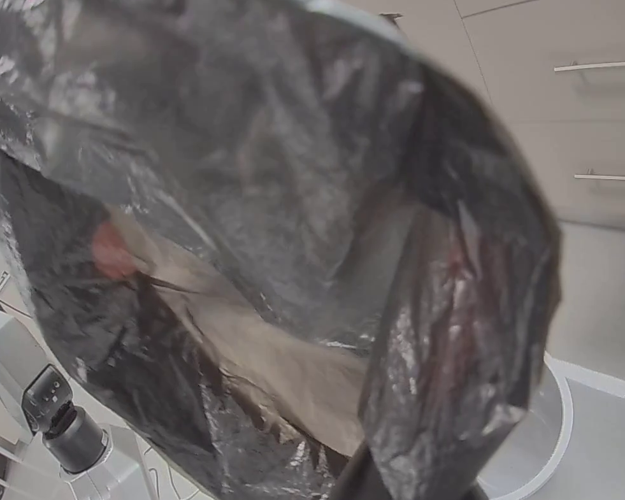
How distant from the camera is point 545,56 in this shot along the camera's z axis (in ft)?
1.281

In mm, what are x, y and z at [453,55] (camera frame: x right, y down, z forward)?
(247, -370, 522)

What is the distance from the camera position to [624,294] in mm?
473

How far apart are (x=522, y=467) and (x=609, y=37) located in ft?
2.297

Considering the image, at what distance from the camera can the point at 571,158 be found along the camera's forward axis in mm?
490

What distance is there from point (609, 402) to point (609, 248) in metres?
0.365

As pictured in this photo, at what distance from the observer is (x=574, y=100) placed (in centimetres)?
40.5

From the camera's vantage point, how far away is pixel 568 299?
55.8cm

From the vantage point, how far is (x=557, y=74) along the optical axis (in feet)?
1.302

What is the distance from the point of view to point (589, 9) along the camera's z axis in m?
0.284

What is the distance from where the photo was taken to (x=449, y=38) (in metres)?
0.499

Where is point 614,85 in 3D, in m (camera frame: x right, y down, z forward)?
(0.444, -0.260, 0.331)

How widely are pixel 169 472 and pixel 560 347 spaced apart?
1194 mm

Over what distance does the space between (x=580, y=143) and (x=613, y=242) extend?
290 mm

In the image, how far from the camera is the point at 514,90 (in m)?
0.483

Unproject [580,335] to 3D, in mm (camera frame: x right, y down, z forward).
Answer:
(514, 177, 497)

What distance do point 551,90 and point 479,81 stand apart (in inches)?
5.61
